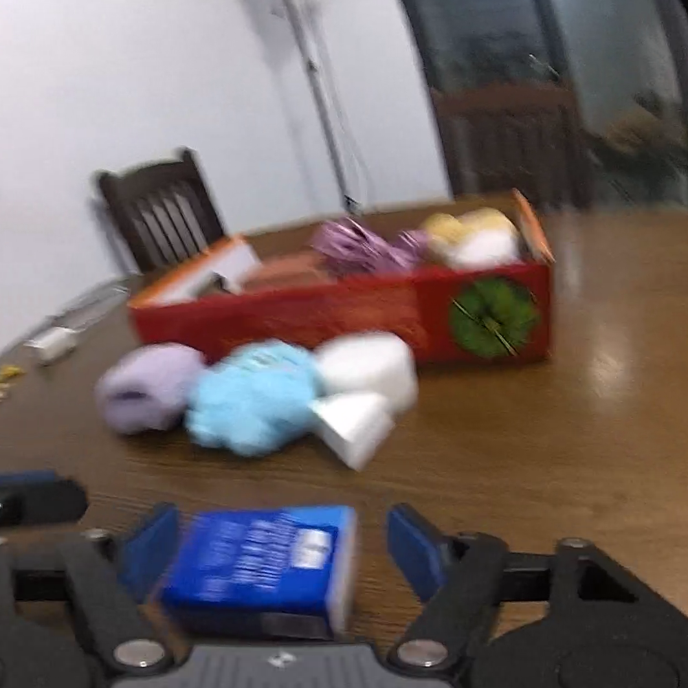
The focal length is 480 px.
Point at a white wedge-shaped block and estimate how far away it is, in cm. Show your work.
Pixel: (354, 427)
Edge pixels: (327, 446), (381, 395)
Apparent size = √((381 − 327)² + (446 − 395)²) = 74 px
Physical size ≈ 4.1 cm
Depth = focal length × physical size / apparent size = 480 × 4.1 / 74 = 26.6 cm
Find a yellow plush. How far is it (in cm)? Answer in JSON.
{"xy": [470, 226], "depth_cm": 40.0}
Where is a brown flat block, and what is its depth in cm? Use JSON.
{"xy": [289, 272], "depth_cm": 48.5}
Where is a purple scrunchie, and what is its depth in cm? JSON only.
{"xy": [357, 246], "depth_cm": 45.6}
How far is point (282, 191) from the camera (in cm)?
177.2
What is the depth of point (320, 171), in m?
1.896
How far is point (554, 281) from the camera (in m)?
0.377
